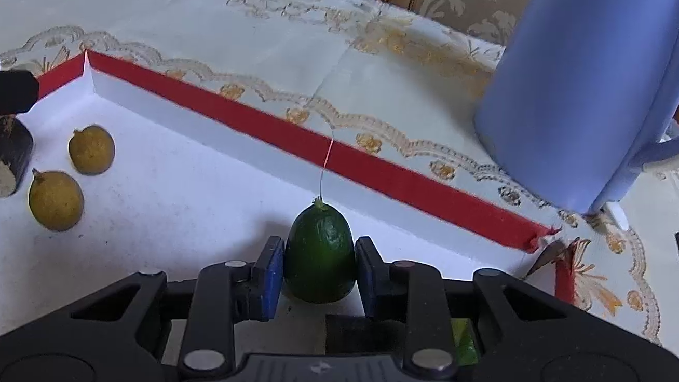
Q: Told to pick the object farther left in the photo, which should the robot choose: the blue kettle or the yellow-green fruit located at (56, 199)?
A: the yellow-green fruit
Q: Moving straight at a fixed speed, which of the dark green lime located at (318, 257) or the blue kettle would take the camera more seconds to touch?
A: the blue kettle
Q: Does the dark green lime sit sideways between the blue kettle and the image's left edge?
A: yes
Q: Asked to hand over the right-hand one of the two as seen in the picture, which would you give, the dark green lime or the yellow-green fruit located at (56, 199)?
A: the dark green lime
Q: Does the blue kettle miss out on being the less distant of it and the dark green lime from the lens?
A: yes
